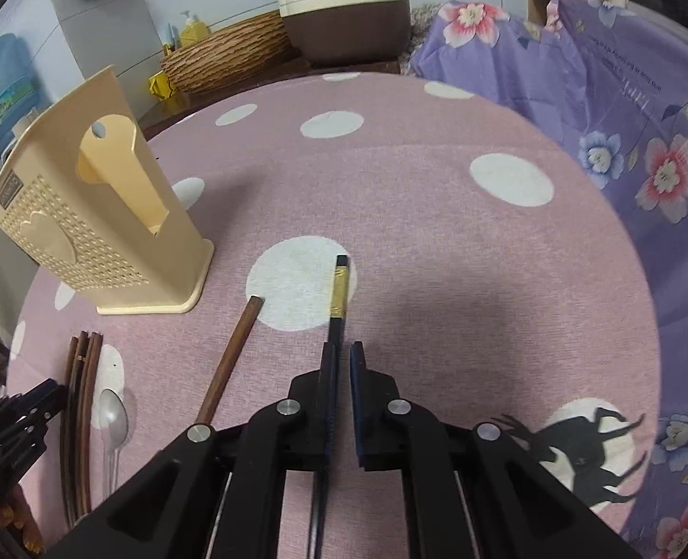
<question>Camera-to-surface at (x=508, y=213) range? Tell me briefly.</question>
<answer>Around 17.7 centimetres.</answer>
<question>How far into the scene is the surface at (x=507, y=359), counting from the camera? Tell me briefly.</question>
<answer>Its depth is about 12.6 centimetres.</answer>
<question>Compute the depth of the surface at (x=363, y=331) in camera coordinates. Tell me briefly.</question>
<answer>Roughly 15.1 centimetres from the viewpoint.</answer>
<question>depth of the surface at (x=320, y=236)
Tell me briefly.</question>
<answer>It's about 19.4 centimetres away.</answer>
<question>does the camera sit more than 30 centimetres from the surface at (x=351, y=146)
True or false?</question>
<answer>false</answer>
